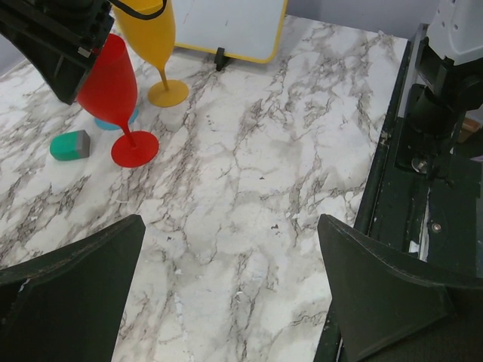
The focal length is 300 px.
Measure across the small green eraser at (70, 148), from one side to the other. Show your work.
Real size ≈ 4.5 cm
Opposite edges: (67, 132), (72, 159)
Size in the image = √((72 − 67)² + (159 − 132)²) = 27 px
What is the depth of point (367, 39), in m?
0.62
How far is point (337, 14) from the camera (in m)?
0.68
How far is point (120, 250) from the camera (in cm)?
12.1
